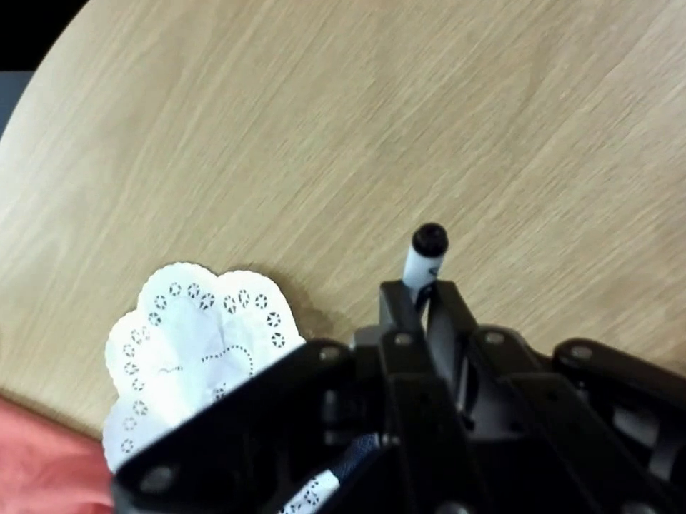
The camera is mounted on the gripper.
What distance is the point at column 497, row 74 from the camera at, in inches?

approx. 12.2 inches

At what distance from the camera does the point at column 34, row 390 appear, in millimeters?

approx. 498 millimeters

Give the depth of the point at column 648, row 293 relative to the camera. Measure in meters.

approx. 0.299 meters

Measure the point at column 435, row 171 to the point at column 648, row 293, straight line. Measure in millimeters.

approx. 138 millimeters

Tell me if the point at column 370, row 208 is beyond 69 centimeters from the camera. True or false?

false

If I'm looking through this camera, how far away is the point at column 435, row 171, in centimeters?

approx. 33.1 centimeters

